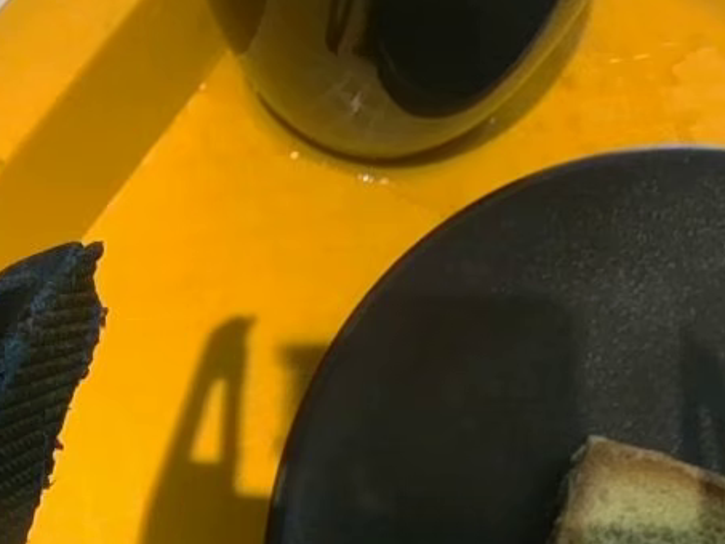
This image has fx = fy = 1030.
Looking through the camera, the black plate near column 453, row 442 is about 23.5 cm away.
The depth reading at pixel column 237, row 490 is 23.8 cm.
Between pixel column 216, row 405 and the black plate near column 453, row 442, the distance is 5.6 cm.
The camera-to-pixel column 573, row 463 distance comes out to 22.4 cm.
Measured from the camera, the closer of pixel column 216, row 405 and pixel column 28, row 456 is pixel column 28, row 456.
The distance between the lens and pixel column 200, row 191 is 26.2 cm.
